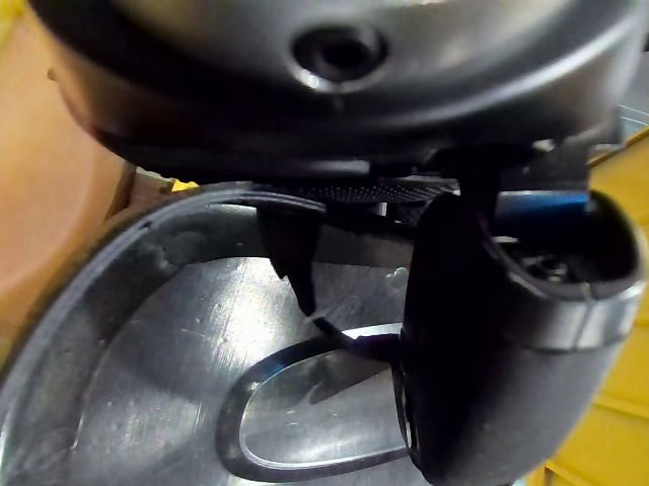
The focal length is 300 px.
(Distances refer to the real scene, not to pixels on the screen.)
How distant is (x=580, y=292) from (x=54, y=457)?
0.13 metres

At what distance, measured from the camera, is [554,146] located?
0.05 m

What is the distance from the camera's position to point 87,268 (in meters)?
0.06

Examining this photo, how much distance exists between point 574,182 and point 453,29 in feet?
0.11

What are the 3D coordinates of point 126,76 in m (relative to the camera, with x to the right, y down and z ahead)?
(-0.032, -0.027, 0.045)

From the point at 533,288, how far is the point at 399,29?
4.0 centimetres

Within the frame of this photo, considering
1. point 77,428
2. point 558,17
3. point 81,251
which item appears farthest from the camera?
point 77,428

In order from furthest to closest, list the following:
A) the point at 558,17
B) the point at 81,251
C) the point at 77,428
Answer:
the point at 77,428 → the point at 81,251 → the point at 558,17

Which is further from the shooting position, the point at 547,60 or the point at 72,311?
the point at 72,311

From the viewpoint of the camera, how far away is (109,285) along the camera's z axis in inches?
2.84

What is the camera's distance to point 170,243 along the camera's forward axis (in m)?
0.08

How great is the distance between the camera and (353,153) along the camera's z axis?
5.3cm

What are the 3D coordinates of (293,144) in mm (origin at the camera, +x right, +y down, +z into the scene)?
(-7, -20, 51)

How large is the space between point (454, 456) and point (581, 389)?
31 millimetres

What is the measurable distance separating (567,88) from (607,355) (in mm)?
41

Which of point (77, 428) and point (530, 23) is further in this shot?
point (77, 428)

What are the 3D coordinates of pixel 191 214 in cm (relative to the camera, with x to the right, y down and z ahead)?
(-3.5, -1.1, 7.3)

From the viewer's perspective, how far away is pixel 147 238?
0.07 m

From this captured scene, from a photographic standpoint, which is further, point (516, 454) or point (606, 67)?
point (516, 454)

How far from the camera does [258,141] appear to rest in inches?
2.03

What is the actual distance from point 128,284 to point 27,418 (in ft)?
0.11

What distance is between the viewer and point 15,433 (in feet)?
0.20

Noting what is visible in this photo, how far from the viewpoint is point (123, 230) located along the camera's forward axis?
64mm
